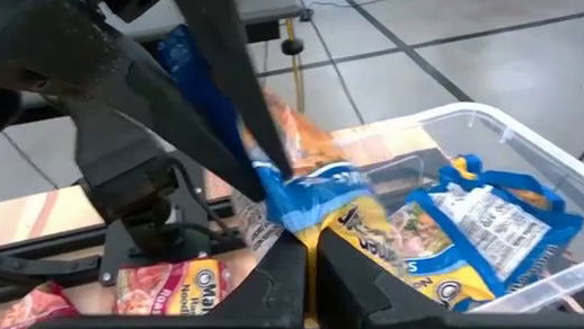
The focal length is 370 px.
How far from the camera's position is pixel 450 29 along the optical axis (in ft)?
9.28

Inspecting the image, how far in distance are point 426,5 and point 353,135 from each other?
3.39m

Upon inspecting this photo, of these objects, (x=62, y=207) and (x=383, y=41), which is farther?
(x=383, y=41)

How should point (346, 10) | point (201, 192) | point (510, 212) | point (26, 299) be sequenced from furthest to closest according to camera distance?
point (346, 10), point (201, 192), point (26, 299), point (510, 212)

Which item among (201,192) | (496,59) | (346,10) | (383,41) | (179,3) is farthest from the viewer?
(346,10)

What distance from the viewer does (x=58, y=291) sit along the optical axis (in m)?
0.38

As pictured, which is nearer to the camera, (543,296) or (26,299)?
(543,296)

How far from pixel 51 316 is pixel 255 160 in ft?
1.19

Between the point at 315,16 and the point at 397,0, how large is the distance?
0.78 m

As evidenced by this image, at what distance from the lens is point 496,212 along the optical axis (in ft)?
1.03

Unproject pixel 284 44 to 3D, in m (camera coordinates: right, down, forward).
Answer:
(-0.021, -0.328, 1.012)

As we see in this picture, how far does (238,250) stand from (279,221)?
0.35 meters

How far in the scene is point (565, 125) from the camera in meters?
1.87

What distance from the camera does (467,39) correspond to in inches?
105.29

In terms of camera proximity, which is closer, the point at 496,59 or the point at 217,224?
the point at 217,224

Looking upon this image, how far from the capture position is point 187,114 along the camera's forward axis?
0.344 feet

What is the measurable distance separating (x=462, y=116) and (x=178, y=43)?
0.32 metres

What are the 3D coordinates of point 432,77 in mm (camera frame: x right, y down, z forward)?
(873, -543, 2335)

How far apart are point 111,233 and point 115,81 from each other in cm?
39.1

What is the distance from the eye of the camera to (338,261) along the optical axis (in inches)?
3.12

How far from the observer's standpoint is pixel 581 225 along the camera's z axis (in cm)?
28.4

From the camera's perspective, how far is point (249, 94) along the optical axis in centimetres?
10.6

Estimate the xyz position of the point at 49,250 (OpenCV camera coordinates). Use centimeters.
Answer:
(-30.5, 10.8, 44.0)
